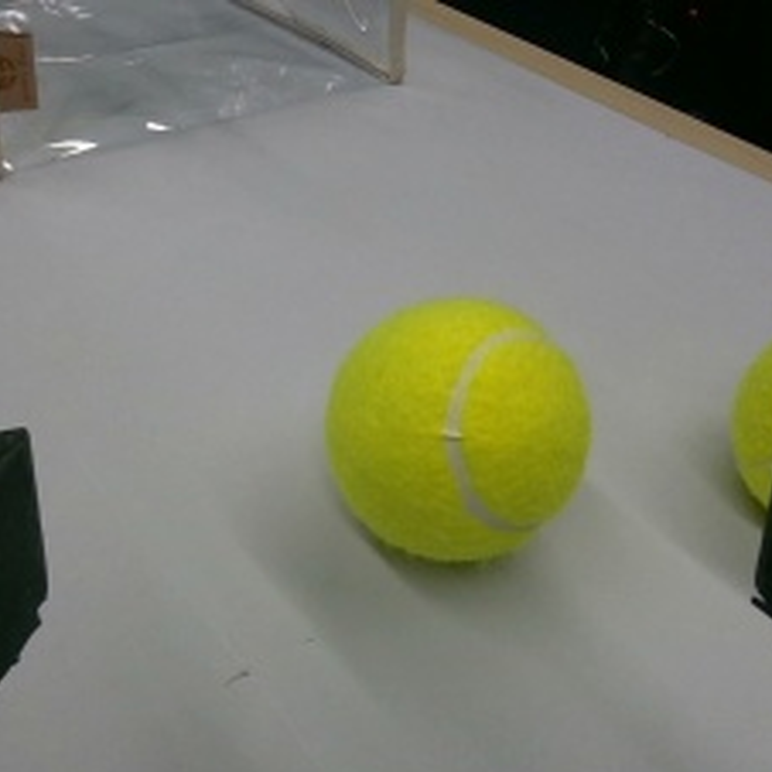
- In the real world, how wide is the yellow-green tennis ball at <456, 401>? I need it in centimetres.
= 6.1
